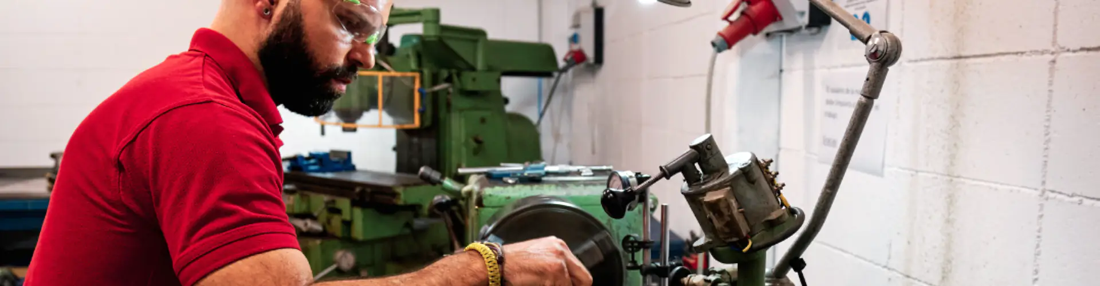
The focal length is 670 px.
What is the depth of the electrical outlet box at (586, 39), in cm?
321.7
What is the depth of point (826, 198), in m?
1.04
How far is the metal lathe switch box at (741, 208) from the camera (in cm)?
91.4
